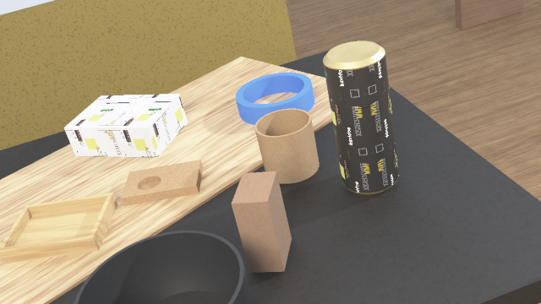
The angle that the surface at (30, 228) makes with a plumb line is 89°.
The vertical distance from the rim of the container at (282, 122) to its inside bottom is 5.1 cm.
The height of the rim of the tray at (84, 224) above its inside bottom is 1.1 cm.
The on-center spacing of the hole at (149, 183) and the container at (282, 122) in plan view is 14.9 cm.
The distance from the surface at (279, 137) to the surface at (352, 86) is 10.3 cm.
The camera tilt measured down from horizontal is 30°.
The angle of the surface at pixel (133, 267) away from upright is 5°.
